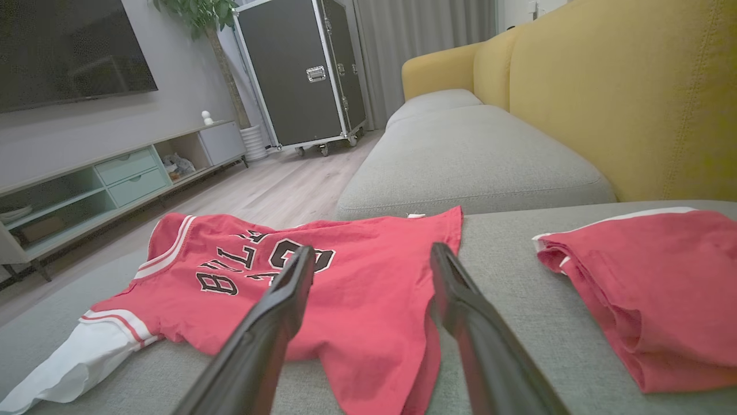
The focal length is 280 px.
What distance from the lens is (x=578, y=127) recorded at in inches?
26.20

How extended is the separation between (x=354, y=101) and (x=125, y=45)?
6.209ft

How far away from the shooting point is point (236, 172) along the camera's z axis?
2869mm

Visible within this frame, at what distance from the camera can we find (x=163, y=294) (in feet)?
1.110

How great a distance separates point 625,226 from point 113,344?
1.514 feet

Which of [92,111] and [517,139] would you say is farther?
[92,111]

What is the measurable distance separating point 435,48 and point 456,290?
3605 millimetres

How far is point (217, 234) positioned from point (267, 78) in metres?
2.539

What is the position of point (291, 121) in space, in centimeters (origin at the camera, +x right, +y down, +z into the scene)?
(-70.3, -99.0, 257.6)

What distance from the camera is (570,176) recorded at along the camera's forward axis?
0.515 meters

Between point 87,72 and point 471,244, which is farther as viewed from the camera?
point 87,72

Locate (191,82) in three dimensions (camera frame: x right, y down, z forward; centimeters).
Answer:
(-173.4, -144.9, 272.5)

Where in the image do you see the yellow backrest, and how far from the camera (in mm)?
[621,97], 497 mm

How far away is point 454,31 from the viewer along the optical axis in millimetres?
2921

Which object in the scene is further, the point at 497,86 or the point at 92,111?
the point at 92,111

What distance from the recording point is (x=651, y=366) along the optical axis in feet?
0.498

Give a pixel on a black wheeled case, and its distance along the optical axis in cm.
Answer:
(305, 68), 234.3 cm

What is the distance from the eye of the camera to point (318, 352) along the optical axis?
0.662ft

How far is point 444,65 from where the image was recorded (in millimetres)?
2357
